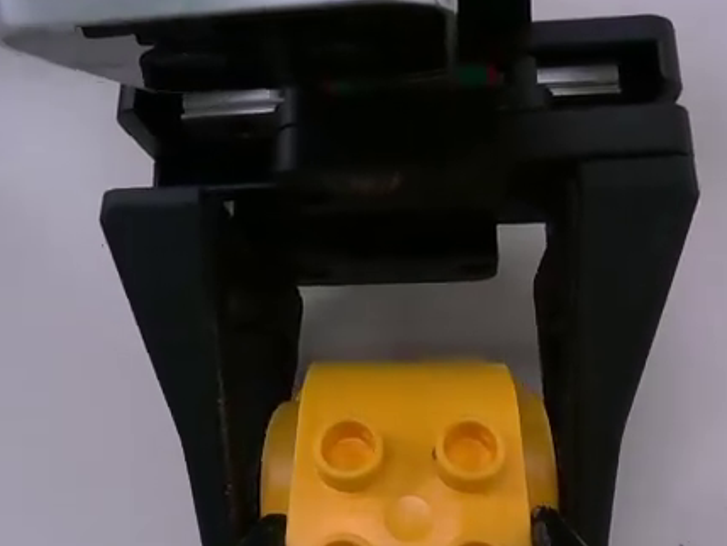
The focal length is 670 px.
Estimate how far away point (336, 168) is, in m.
0.108
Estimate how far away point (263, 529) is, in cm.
8.5
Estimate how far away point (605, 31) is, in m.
0.112
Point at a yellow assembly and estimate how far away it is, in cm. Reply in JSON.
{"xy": [407, 472], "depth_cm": 9.0}
